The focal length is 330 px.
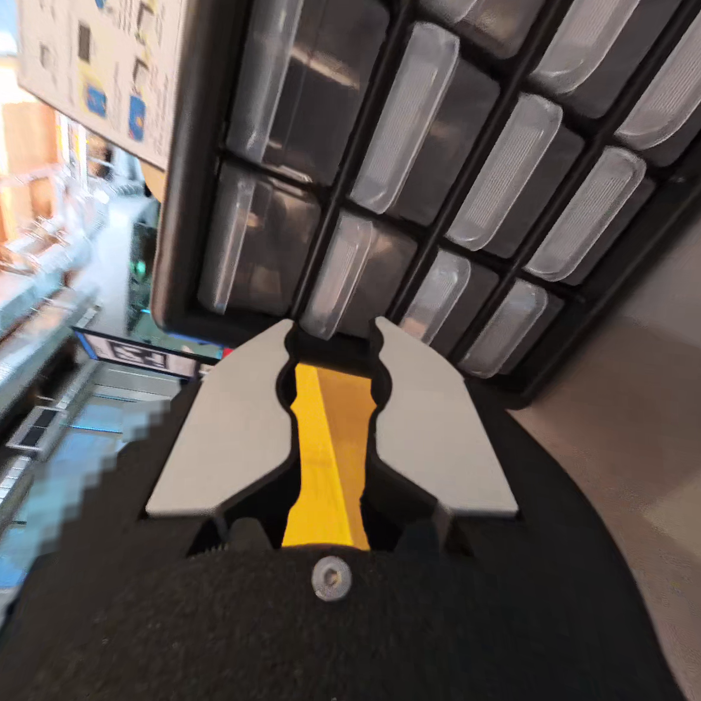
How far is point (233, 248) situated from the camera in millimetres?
119

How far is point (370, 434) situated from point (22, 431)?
5.795 m

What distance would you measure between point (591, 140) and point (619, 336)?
0.311 ft

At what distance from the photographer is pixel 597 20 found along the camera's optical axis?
0.353 feet

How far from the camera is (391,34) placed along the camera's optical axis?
0.344 feet

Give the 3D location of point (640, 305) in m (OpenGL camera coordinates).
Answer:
(0.142, 0.022, -0.170)

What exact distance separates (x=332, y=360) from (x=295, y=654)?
11.9 cm

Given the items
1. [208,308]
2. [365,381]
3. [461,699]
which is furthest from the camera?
[365,381]

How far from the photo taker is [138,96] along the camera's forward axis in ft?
1.075

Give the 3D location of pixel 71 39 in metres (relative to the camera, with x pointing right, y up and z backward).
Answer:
(-0.298, 0.331, -0.337)

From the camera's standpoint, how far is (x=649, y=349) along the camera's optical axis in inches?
6.39

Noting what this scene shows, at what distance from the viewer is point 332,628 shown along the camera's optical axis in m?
0.045

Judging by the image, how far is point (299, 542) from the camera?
36.2 centimetres

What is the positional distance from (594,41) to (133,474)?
0.591ft

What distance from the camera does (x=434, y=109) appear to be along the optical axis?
10.8cm

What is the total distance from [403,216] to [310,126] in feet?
0.160

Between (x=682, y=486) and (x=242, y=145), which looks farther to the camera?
(x=682, y=486)

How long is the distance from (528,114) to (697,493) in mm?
159

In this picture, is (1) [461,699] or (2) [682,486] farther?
(2) [682,486]

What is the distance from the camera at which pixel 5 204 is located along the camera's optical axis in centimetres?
321.0

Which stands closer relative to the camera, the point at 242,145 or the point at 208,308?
the point at 242,145

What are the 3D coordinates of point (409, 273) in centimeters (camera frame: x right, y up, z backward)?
(2.6, 3.5, -15.3)

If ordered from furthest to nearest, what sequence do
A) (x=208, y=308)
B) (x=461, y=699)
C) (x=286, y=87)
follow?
(x=208, y=308) > (x=286, y=87) > (x=461, y=699)
